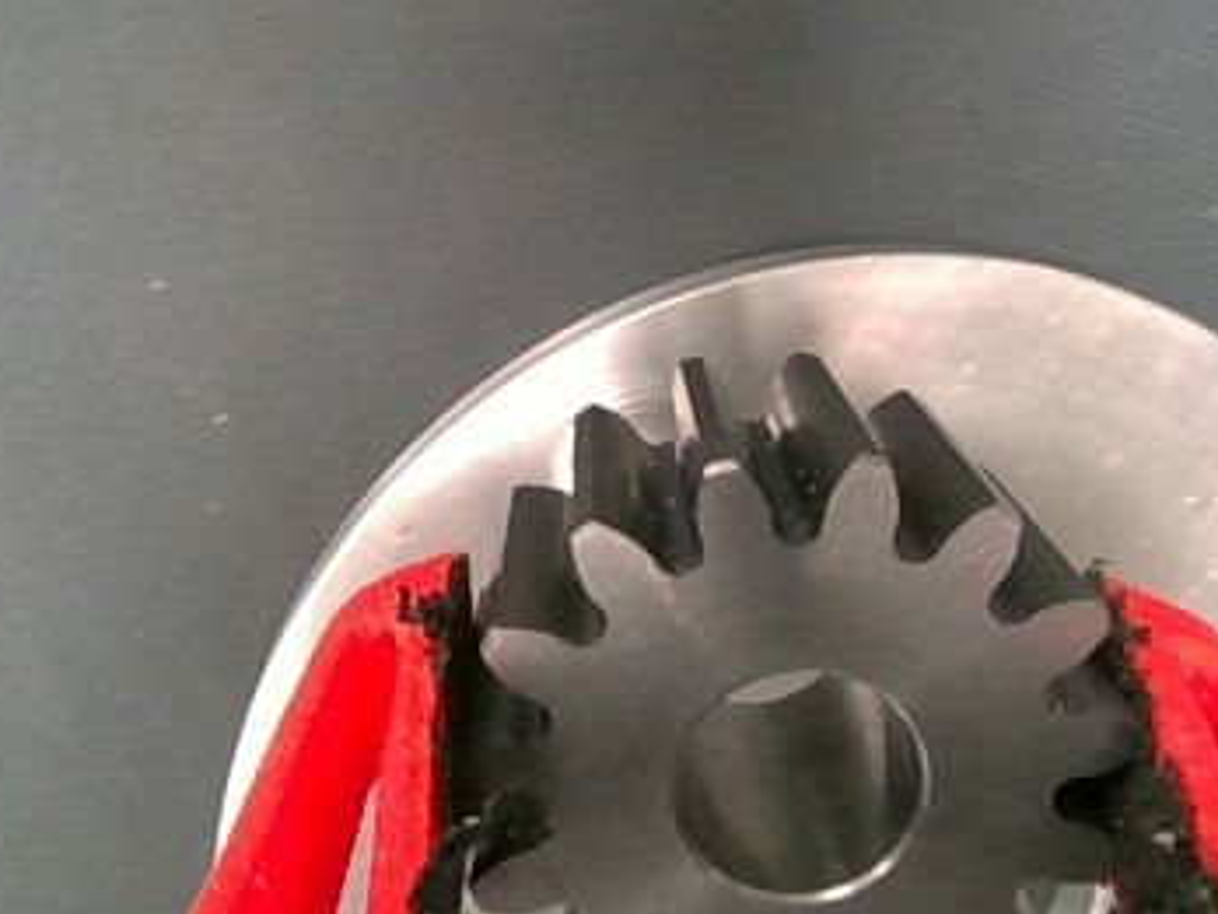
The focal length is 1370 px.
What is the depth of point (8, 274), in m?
0.14
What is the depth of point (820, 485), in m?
0.08
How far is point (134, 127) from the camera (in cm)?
13.5
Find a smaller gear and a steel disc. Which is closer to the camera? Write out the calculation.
Smaller gear: at (799, 786), depth ~ 9.1 cm
Steel disc: at (1146, 397), depth ~ 15.0 cm
Depths: 9.1 < 15.0
Closer to the camera: smaller gear
